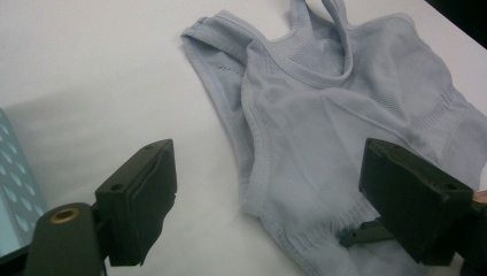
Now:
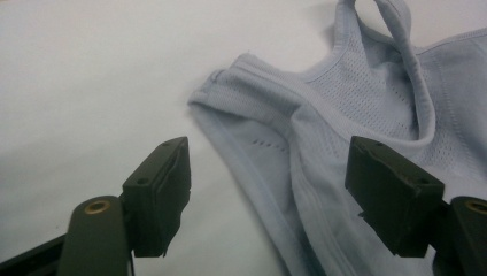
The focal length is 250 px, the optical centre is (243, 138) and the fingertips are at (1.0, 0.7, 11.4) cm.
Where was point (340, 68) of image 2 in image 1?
[294, 38]
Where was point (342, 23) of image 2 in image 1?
[296, 10]
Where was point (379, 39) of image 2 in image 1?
[325, 24]
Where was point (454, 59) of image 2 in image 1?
[370, 32]
